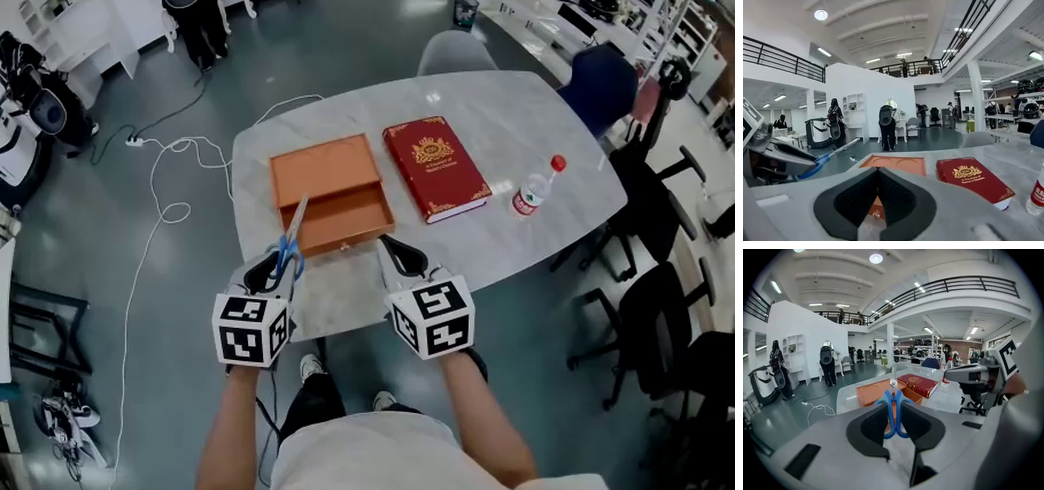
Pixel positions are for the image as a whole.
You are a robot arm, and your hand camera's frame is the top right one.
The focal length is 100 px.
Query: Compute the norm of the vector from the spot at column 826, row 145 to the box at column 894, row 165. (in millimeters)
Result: 3621 millimeters
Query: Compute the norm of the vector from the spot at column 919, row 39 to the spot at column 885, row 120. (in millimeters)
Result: 5416 millimeters
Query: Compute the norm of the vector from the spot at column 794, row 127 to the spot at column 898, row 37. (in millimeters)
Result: 7827 millimeters
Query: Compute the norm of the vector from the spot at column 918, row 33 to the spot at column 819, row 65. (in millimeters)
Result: 5406 millimeters
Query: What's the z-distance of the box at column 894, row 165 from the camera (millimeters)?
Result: 375 millimeters
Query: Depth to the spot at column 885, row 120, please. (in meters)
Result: 2.304 meters
